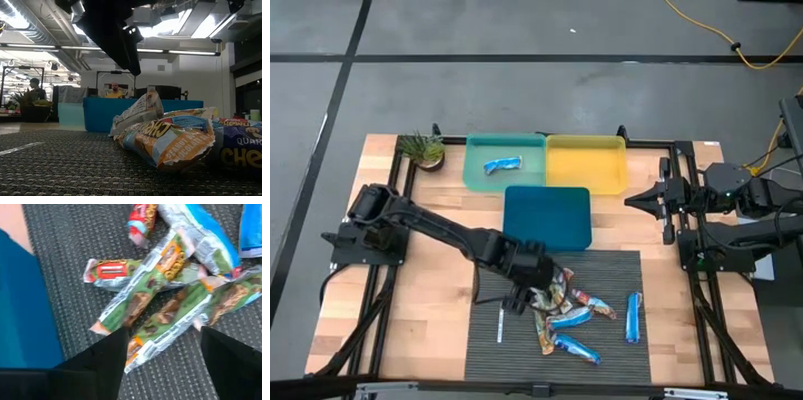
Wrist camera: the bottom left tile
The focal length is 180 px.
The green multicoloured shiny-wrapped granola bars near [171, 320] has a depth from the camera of 6.2 inches.
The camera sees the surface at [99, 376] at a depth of 2.5 inches.
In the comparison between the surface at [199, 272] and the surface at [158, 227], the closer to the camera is the surface at [199, 272].
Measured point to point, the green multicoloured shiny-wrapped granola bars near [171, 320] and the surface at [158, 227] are 4.8 inches apart.
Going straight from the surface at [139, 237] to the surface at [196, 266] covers 2.7 inches.
